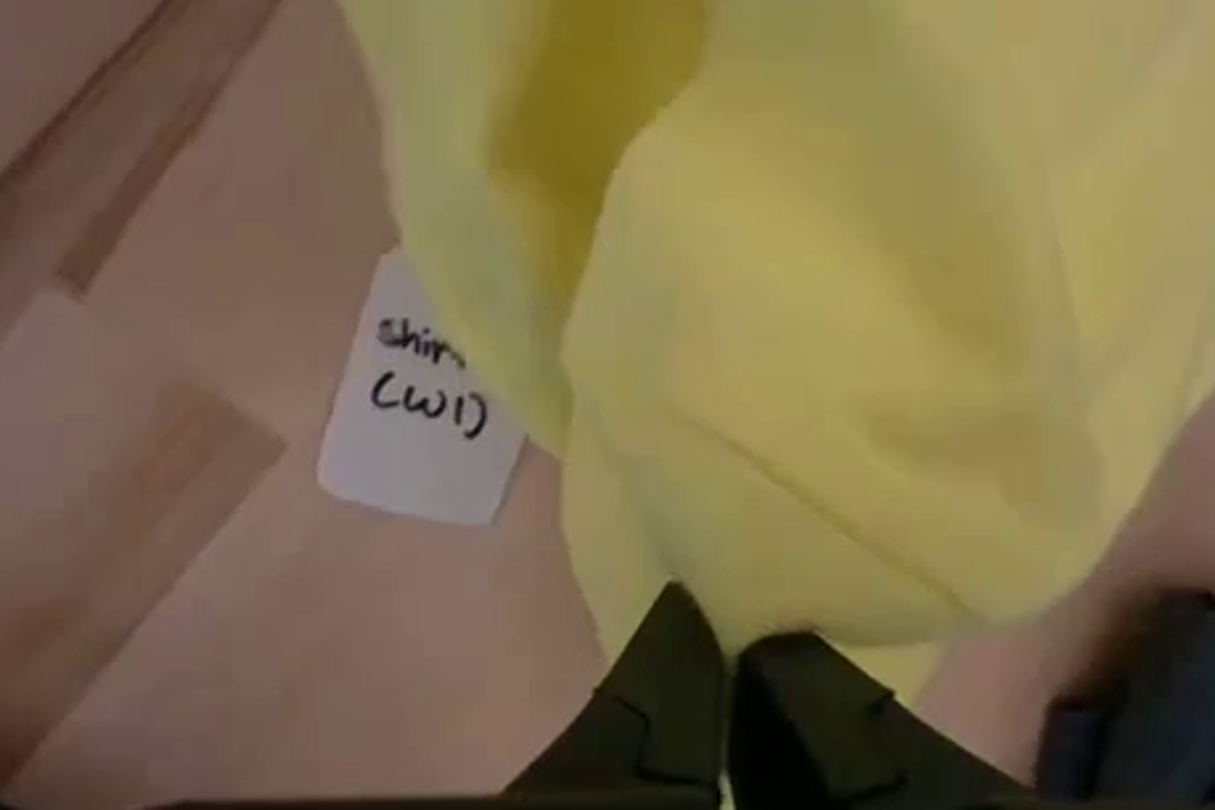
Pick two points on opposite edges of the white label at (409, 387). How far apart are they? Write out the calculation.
Physical size ≈ 3.1 cm
Endpoints: (347, 368), (508, 418)
Size in the image = √((508 - 347)² + (418 - 368)²) = 169 px
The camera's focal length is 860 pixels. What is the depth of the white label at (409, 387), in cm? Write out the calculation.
Distance from the camera = focal length · physical size / size in the image = 860 · 3.1 / 169 = 15.8 cm
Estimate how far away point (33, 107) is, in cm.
13.2
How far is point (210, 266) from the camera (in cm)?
14.5
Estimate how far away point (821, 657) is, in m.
0.084
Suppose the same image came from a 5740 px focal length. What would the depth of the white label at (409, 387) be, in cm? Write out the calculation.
Distance from the camera = focal length · physical size / size in the image = 5740 · 3.1 / 169 = 105.3 cm
